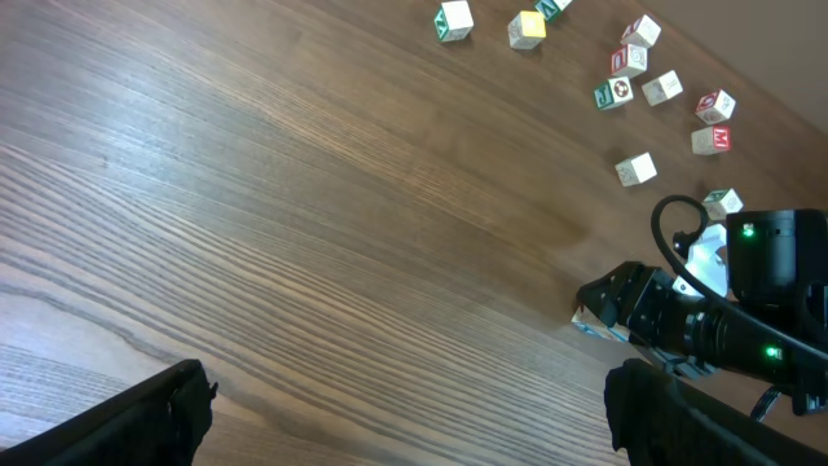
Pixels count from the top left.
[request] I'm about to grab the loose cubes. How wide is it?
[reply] around 4.2 cm
